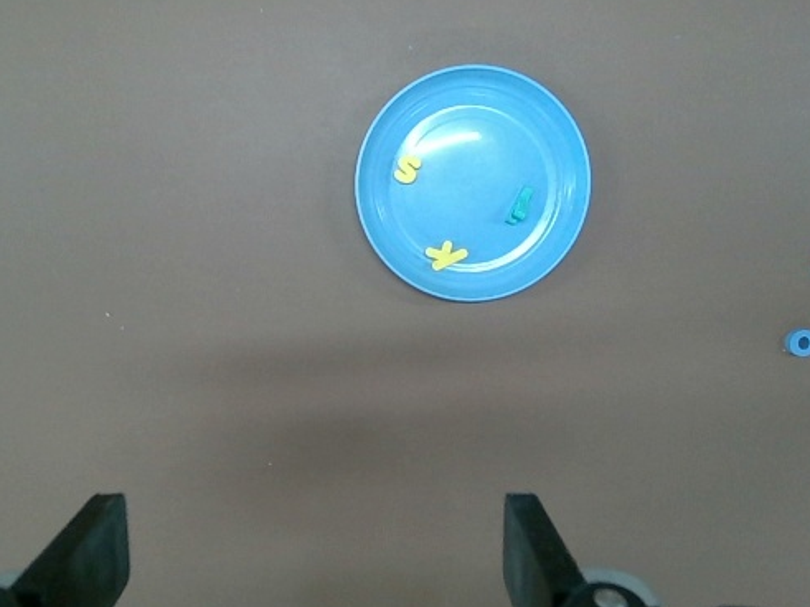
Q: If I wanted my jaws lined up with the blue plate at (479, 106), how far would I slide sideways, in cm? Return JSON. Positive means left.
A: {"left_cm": -11.3}
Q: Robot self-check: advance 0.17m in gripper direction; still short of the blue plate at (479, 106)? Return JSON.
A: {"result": true}
